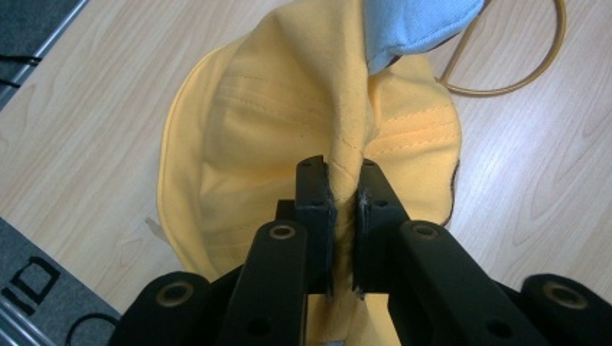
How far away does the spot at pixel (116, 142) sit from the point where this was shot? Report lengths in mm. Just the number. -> 303
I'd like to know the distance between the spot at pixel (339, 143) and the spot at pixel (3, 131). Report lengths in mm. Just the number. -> 382
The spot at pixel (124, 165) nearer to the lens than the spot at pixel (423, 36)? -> no
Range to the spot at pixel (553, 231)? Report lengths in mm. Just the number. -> 271
